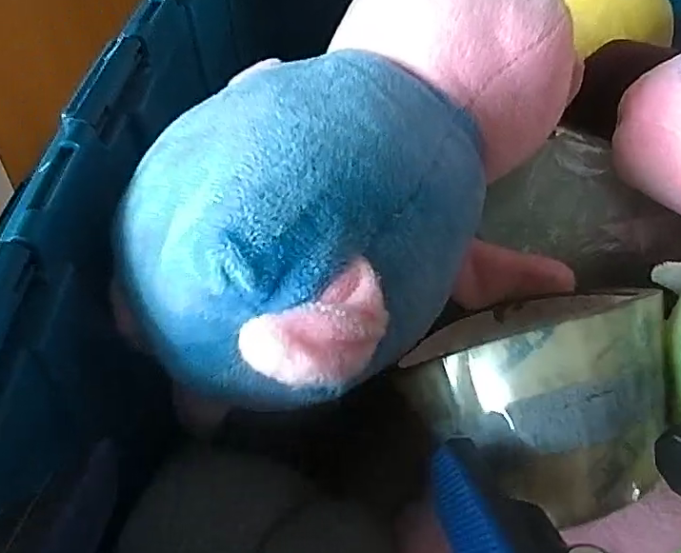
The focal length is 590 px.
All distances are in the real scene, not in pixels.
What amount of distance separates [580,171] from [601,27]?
0.143m

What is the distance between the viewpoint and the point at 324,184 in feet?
0.399

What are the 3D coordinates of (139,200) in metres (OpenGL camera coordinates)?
(-0.051, 0.020, -0.142)

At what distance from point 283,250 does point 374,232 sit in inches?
0.80

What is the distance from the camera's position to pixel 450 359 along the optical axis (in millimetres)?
132

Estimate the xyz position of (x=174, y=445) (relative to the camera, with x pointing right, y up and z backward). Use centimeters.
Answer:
(-5.6, -5.8, -18.9)

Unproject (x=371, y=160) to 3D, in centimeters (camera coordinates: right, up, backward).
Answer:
(0.7, 2.5, -12.8)

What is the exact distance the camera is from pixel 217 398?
0.138 meters

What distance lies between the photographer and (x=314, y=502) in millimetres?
167

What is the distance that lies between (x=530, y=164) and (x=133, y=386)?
0.160 metres

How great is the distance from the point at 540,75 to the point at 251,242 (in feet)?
0.341

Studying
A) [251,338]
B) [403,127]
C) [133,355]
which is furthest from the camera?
[133,355]

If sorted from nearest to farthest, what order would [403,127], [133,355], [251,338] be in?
[251,338] → [403,127] → [133,355]

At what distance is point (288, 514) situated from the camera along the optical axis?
0.160m

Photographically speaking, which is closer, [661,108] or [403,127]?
[403,127]

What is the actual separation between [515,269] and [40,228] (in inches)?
5.95

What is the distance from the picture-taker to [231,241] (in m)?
0.116

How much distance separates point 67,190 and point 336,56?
8.6cm

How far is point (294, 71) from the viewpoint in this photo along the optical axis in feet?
0.511

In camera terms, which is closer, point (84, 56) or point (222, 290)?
point (222, 290)

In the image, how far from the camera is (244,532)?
0.498 ft

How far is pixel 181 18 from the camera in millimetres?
253

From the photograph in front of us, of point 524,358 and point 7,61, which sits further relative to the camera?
point 7,61
